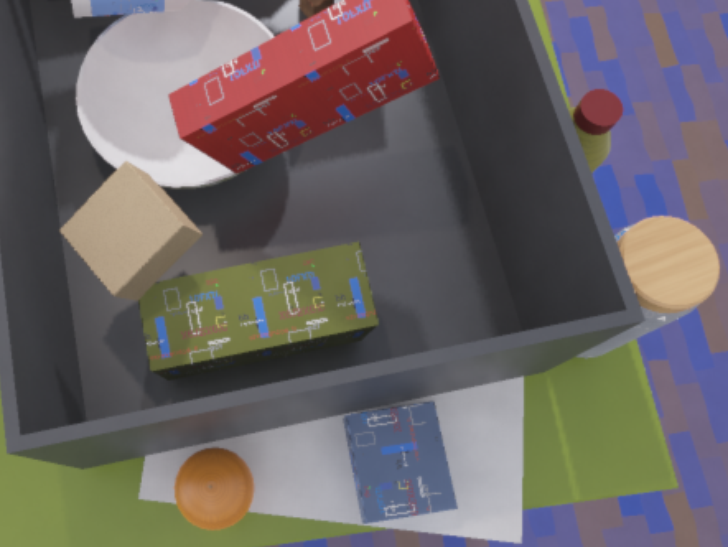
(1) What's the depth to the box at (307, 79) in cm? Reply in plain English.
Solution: The z-distance from the camera to the box at (307, 79) is 48.6 cm.
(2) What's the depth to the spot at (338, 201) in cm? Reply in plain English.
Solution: The z-distance from the camera to the spot at (338, 201) is 64.8 cm.
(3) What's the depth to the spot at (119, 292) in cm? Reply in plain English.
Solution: The z-distance from the camera to the spot at (119, 292) is 46.3 cm.
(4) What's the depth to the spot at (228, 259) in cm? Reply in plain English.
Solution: The z-distance from the camera to the spot at (228, 259) is 61.7 cm.
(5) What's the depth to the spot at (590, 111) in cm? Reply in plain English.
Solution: The z-distance from the camera to the spot at (590, 111) is 53.2 cm.
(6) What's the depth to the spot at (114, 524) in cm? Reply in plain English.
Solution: The z-distance from the camera to the spot at (114, 524) is 53.5 cm.
